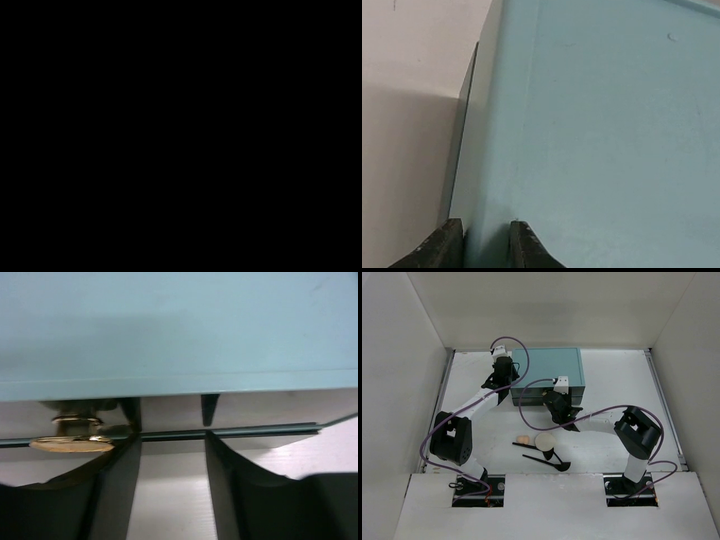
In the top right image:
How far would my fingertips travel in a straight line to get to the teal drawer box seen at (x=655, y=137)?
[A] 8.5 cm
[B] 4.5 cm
A
